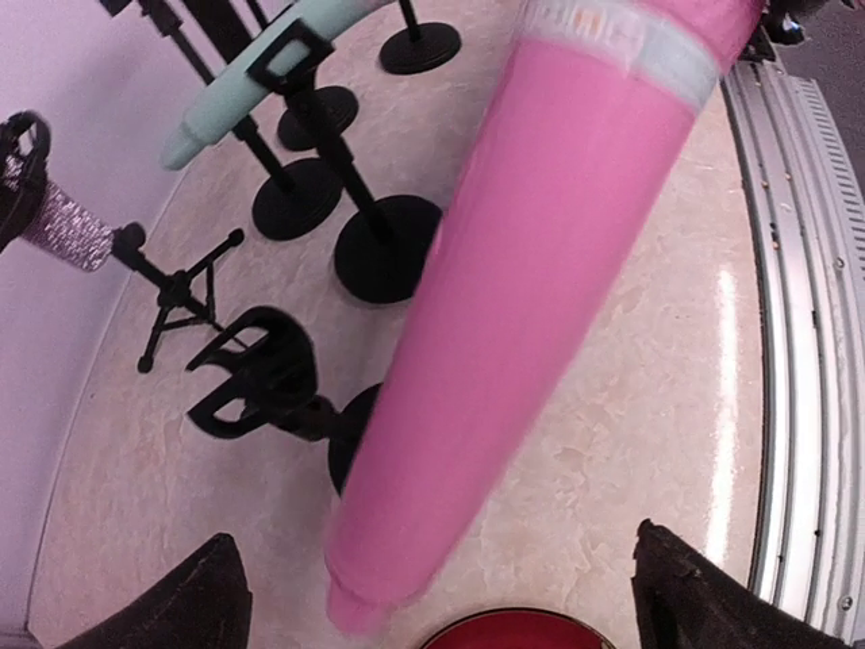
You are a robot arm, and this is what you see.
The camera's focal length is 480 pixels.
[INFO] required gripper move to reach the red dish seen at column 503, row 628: 4 cm right, then 20 cm down, then 9 cm forward
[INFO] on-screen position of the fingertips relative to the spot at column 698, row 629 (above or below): above
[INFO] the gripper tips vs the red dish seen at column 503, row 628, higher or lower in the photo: higher
